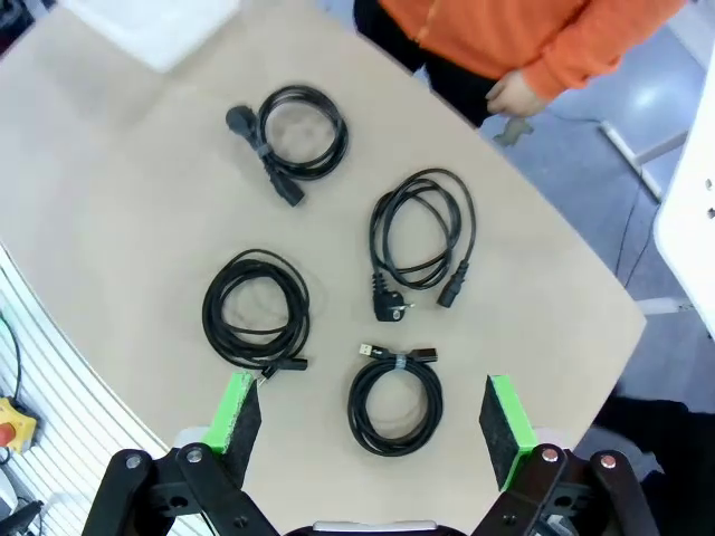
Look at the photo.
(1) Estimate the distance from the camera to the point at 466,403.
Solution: Roughly 19.8 inches.
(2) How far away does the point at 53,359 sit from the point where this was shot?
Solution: Roughly 22.2 inches.
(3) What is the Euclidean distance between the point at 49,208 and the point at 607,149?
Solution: Roughly 81.5 inches.
